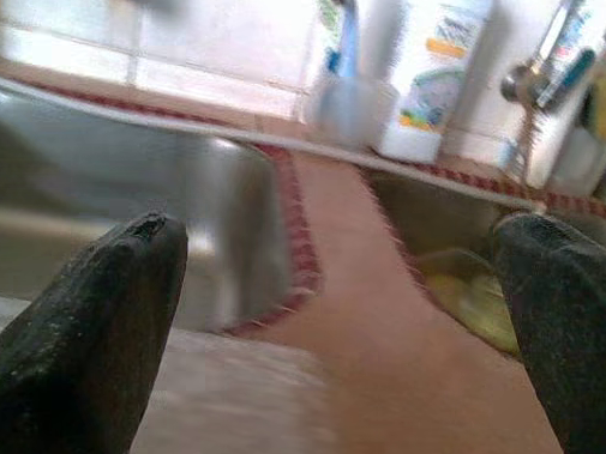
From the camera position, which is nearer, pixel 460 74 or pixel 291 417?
pixel 291 417

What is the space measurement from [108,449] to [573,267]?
74mm

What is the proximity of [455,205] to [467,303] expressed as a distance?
19.9 centimetres

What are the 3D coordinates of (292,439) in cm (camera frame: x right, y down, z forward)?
(-0.4, 6.8, 15.7)

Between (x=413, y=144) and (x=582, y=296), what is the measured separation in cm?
46.8

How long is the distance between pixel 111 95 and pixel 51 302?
1.601 ft

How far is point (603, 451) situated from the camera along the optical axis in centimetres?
7.0

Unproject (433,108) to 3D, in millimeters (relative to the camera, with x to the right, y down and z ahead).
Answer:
(137, -126, 511)

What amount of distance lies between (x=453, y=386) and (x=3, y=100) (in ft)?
1.533

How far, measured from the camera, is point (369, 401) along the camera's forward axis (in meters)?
0.203

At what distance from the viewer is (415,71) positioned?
491 mm

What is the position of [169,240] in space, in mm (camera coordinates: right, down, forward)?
(-25, 2, 91)

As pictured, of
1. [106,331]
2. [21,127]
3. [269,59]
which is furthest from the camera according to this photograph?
[269,59]

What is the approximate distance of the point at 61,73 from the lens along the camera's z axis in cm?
52.0

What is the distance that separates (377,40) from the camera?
54.1 cm

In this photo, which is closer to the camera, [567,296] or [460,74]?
[567,296]

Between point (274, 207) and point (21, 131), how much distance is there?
0.278 meters

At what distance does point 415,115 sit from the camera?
510 millimetres

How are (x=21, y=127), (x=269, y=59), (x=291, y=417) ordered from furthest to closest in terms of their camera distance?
(x=269, y=59) > (x=21, y=127) > (x=291, y=417)

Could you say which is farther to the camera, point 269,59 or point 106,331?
point 269,59

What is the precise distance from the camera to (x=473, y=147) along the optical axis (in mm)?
612

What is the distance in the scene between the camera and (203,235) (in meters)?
0.520

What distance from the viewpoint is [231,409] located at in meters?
0.161
